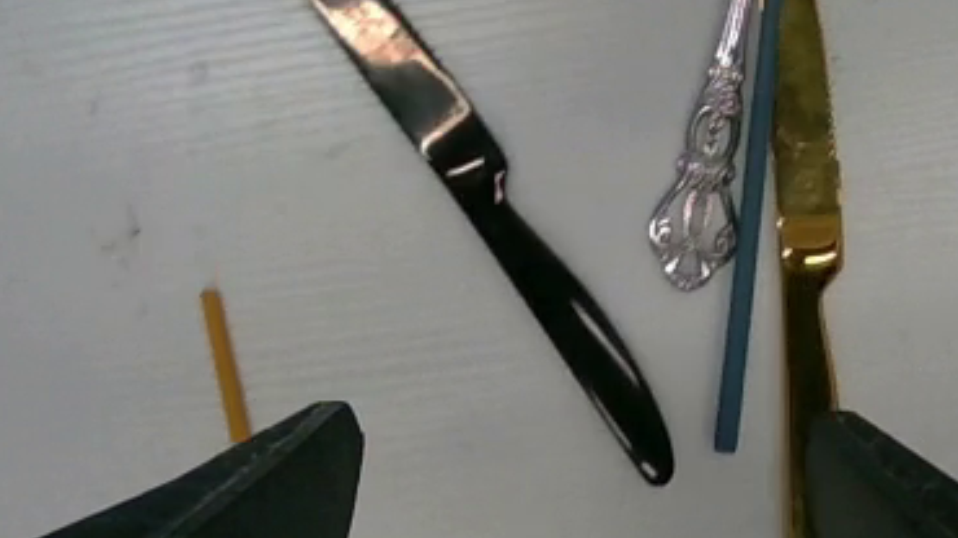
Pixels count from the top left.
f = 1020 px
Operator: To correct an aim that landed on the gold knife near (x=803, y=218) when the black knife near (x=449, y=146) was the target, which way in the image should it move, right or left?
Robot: left
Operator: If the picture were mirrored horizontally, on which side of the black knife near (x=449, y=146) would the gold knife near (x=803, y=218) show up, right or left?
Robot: left
